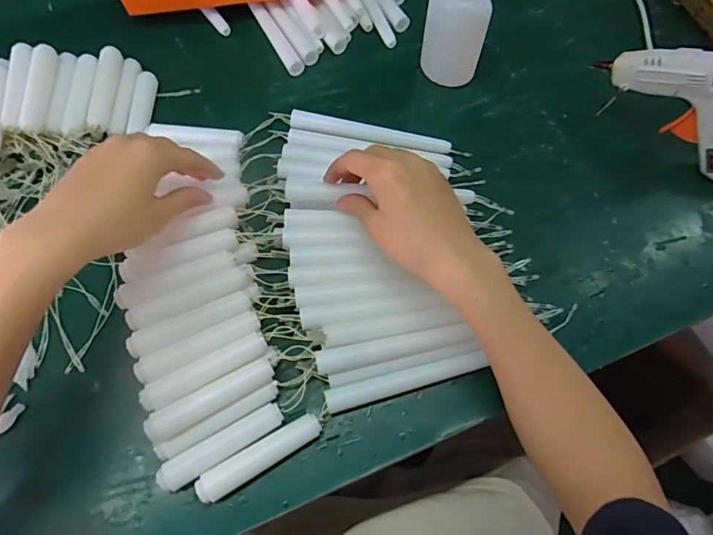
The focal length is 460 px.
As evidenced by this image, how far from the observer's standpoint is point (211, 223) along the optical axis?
36.8 centimetres

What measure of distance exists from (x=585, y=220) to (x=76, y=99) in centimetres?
47.3

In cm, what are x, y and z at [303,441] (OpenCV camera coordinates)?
(-3.8, 12.2, 32.2)

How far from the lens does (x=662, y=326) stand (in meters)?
0.35

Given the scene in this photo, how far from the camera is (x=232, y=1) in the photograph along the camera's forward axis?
0.48 meters

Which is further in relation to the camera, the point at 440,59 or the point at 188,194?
the point at 440,59

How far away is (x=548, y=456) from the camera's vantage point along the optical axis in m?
0.30

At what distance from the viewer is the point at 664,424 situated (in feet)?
2.59

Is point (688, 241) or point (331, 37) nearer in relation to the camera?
point (688, 241)

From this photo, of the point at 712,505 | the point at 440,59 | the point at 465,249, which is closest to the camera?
the point at 465,249

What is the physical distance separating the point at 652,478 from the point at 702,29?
45.6 cm

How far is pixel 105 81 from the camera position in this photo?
44.0 cm

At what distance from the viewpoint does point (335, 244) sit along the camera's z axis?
371mm

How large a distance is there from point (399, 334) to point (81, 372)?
24.7cm

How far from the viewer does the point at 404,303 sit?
1.149 feet

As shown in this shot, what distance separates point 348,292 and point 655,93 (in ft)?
1.02

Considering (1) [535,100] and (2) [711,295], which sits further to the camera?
(1) [535,100]

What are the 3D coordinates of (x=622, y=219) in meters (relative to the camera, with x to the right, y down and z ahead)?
(0.230, -0.042, 0.399)

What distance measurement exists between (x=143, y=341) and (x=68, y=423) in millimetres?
89

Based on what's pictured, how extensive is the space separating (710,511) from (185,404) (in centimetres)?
104.6

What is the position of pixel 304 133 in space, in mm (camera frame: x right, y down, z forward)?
(-49, -125, 427)

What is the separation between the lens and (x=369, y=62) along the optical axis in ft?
1.57

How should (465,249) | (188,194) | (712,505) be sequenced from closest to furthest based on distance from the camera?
(465,249) < (188,194) < (712,505)
